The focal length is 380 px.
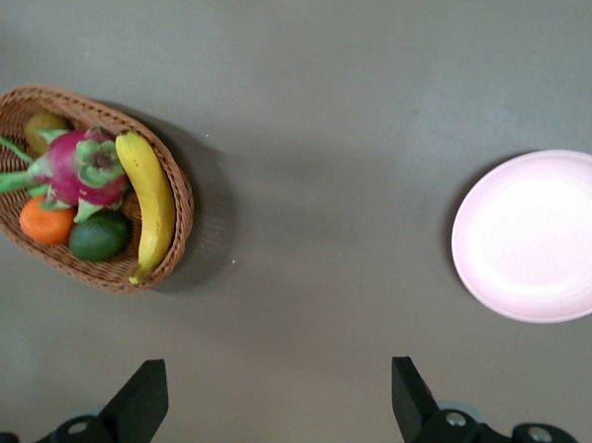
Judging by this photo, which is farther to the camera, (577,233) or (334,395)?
(334,395)

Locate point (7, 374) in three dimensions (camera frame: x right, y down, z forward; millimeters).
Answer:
(-543, 289, 724)

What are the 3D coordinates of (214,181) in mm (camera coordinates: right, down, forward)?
(-112, -56, 536)

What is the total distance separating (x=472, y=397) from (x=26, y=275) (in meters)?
0.734

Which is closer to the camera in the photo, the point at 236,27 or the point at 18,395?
the point at 236,27

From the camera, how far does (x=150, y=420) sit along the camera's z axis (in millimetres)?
133

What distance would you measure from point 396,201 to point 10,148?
1.822 ft

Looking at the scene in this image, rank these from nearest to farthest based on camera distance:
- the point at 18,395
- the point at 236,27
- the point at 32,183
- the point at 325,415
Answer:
the point at 236,27 < the point at 32,183 < the point at 325,415 < the point at 18,395

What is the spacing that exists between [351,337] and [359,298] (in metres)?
0.060

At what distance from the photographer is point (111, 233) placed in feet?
1.722

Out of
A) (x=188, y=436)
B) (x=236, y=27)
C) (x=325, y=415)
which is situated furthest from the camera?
(x=188, y=436)

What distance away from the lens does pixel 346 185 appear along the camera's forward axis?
489mm

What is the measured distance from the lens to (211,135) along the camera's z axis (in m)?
0.523

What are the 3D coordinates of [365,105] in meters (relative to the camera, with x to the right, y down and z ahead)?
(0.084, -0.141, 0.463)

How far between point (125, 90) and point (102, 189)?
0.167 metres

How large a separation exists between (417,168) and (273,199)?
0.190m

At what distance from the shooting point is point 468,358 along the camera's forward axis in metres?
0.490

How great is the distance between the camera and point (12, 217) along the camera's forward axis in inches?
22.38

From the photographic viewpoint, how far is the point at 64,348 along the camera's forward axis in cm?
67.4

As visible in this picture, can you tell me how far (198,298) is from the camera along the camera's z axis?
0.581 m

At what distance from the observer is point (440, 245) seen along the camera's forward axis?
47.2cm

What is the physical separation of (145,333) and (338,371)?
31.6 centimetres

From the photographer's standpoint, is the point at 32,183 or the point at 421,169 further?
the point at 32,183
